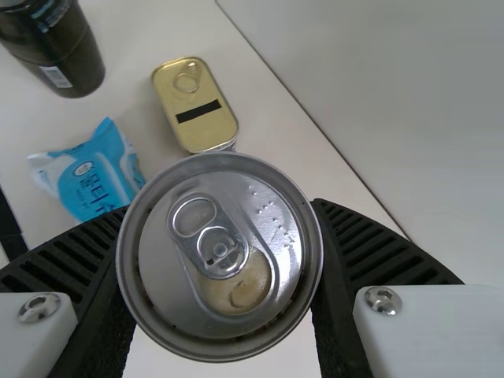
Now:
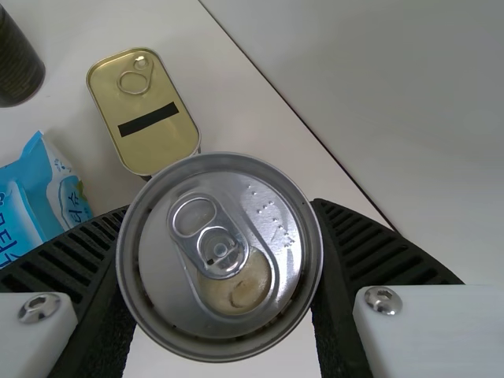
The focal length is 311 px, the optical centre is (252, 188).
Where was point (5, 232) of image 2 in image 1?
[100, 187]
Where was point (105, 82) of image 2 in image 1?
[164, 81]
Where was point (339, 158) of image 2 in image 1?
[340, 150]
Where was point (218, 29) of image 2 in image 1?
[246, 44]
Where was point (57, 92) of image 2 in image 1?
[116, 88]
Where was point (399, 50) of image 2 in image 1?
[390, 68]
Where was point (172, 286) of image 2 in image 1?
moved
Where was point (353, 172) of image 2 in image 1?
[352, 161]
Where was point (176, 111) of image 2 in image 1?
[219, 106]
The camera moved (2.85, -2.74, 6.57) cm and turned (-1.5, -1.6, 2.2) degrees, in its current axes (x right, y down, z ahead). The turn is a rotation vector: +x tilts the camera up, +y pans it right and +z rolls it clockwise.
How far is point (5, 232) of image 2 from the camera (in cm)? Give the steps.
Match in image 1: (100, 187)
Lens distortion: small
Without the rotation = (100, 187) rotated by (1.5, 1.6, -2.2) degrees = (111, 185)
Disparity in x = 111 − 5 = 106 px
Pixels from centre = 111 − 252 = -141 px
Depth = (focal length × move right − pixels from centre × move ahead) ÷ disparity = (311 × 2.85 − (-141) × 6.57) ÷ 106 = (886.35 − (-926.37)) ÷ 106 = 1812.72 ÷ 106 = 17.1 cm
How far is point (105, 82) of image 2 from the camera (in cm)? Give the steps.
Match in image 1: (164, 81)
Lens distortion: small
Without the rotation = (164, 81) rotated by (1.5, 1.6, -2.2) degrees = (168, 76)
Disparity in x = 168 − 105 = 63 px
Pixels from centre = 168 − 252 = -84 px
Depth = (focal length × move right − pixels from centre × move ahead) ÷ disparity = (311 × 2.85 − (-84) × 6.57) ÷ 63 = (886.35 − (-551.88)) ÷ 63 = 1438.23 ÷ 63 = 22.8 cm
